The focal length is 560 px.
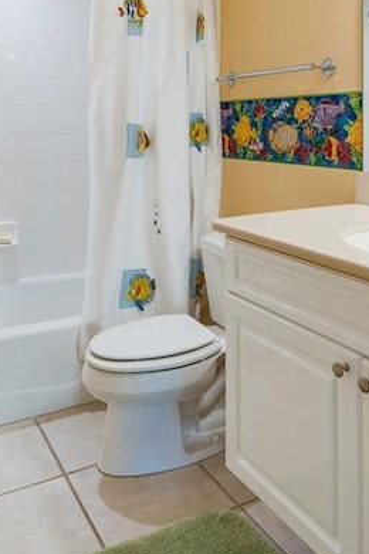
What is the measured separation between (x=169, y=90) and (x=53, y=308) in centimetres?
134

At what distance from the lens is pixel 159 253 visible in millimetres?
2429

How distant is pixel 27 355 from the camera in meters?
2.34

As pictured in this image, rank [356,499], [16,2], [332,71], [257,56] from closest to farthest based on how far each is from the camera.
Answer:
[356,499] < [332,71] < [257,56] < [16,2]

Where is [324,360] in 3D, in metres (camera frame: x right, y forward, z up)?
(0.31, 1.31, -0.16)

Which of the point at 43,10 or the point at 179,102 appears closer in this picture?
the point at 179,102

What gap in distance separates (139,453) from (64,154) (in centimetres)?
160

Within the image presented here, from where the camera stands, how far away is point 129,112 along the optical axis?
7.38 feet

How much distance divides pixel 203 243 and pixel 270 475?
3.14 ft

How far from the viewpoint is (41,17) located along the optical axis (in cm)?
272

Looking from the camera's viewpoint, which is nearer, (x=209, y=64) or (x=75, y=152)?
(x=209, y=64)

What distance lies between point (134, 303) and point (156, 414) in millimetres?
521

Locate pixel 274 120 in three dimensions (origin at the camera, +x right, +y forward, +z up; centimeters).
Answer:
(36, 216, 63)

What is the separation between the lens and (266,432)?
5.16ft

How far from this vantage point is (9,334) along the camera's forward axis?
7.56 feet

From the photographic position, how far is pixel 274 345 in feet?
4.85

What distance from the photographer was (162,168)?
233 centimetres

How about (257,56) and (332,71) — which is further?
(257,56)

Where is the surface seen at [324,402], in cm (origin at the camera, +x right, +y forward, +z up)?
(31, 133, -25)

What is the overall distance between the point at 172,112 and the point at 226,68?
1.19 ft

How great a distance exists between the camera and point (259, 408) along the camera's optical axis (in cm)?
159

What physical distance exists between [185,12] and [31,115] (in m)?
1.05

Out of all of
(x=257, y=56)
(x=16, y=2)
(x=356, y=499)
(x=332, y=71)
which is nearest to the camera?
(x=356, y=499)
